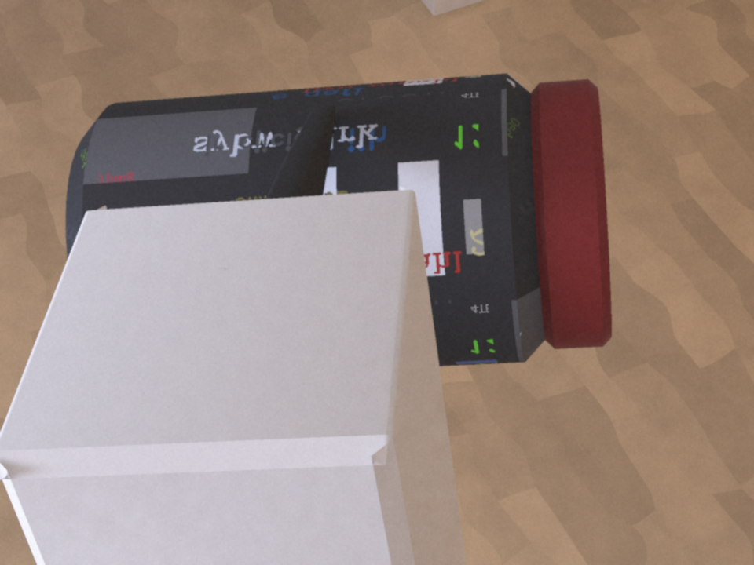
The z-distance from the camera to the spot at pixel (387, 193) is 23.4cm.
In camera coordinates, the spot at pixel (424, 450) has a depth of 22.7cm.
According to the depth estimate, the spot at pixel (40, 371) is 21.0cm from the camera.
